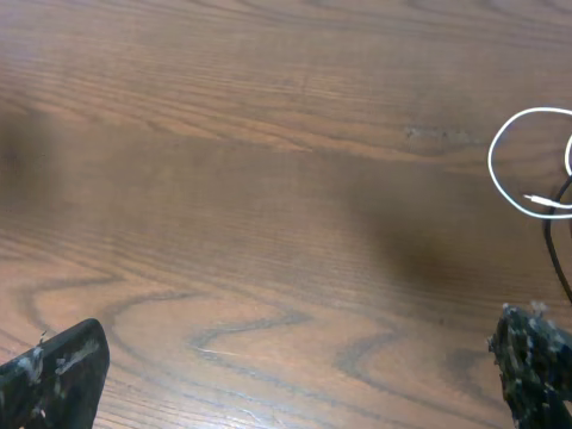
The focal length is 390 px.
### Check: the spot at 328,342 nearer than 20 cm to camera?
No.

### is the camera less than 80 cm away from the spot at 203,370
Yes.

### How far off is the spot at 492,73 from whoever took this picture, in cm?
About 45.9 cm from the camera.

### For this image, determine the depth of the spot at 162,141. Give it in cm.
Looks like 46.0 cm.

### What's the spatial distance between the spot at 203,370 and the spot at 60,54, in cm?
Roughly 47.1 cm.

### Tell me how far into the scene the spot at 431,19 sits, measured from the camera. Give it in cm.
50.0 cm or so.

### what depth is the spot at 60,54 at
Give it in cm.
Roughly 53.4 cm.

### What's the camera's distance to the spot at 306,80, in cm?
47.8 cm, roughly.

